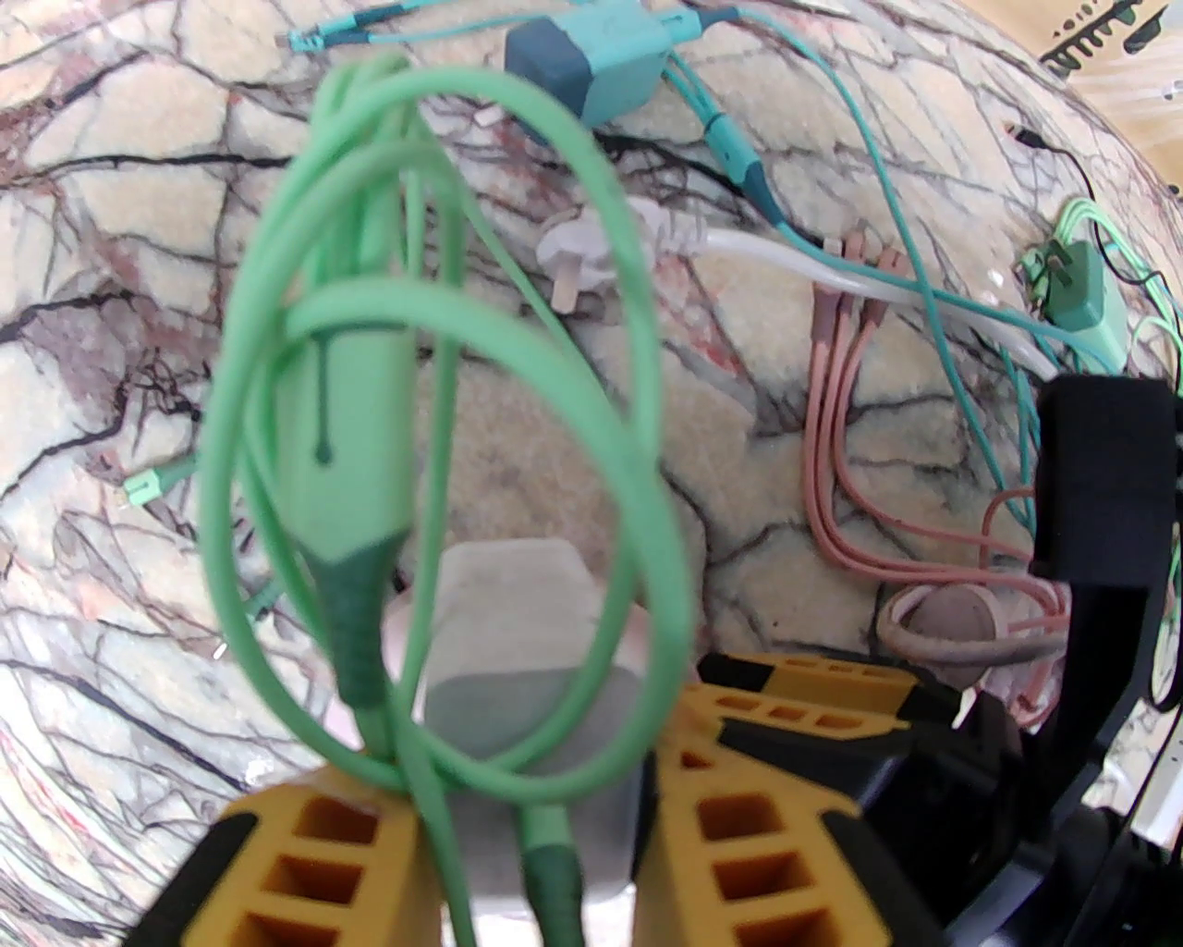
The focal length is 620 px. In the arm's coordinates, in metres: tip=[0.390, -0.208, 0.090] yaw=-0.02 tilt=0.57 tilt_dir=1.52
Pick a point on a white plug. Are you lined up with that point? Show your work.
White plug: pixel (518, 638)
Where the gripper would land: (508, 741)
Offset right in the picture ~ 0.001 m
Offset up in the picture ~ 0.019 m
Picture right, in the arm's axes = (cos(yaw), sin(yaw)) = (cos(-0.02), sin(-0.02)) = (1.000, -0.020)
Picture up, in the arm's axes = (-sin(yaw), cos(yaw)) = (0.020, 1.000)
Move = offset right * picture right + offset up * picture up = 0.001 * (1.000, -0.020) + 0.019 * (0.020, 1.000) = (0.001, 0.019) m
Goal = tip + move = (0.390, -0.208) + (0.001, 0.019) = (0.391, -0.189) m
Distance to move = sqrt(0.001**2 + 0.019**2) = 0.019 m
Lined up (within 0.02 m)? 0.019 < 0.02, so yes
